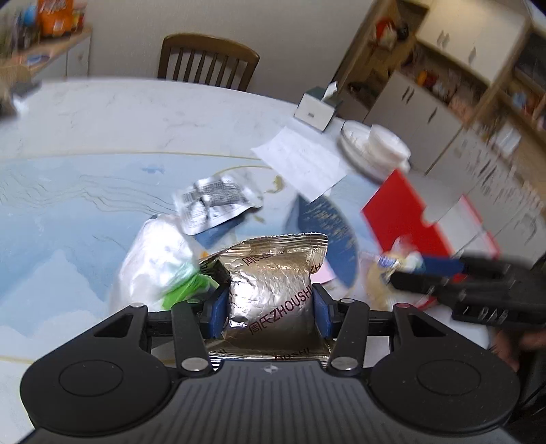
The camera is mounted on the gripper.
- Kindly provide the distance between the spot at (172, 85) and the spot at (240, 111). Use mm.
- Roughly 185 millimeters
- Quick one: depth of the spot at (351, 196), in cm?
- Roughly 46.1 centimeters
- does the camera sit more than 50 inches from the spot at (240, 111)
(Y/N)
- N
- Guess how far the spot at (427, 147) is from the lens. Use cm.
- Roughly 186.6 centimeters
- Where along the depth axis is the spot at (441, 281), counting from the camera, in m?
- Roughly 0.151 meters
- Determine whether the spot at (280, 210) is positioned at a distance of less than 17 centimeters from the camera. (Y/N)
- N
